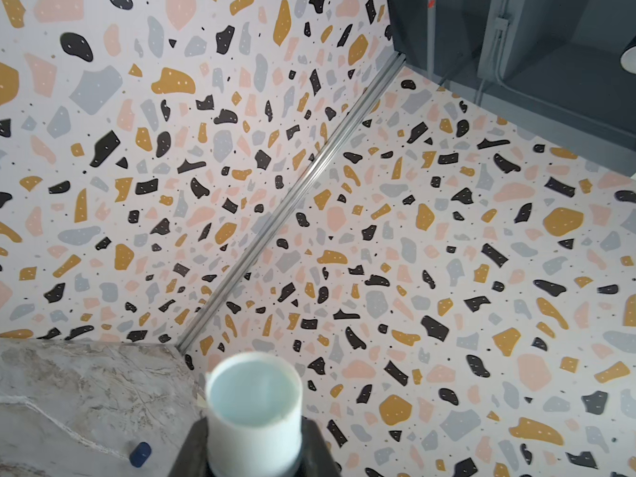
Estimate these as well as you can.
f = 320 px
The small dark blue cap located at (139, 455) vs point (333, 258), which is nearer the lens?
The small dark blue cap located at (139, 455)
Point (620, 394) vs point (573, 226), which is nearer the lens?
Point (620, 394)
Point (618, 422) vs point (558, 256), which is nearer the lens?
Point (618, 422)
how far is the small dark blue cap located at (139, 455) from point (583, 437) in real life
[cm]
About 75.9 cm
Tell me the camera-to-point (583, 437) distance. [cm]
About 62.8 cm
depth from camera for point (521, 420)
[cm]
About 65.3 cm
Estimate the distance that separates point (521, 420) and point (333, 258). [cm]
About 46.7 cm
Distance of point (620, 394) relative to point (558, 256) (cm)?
About 24.0 cm
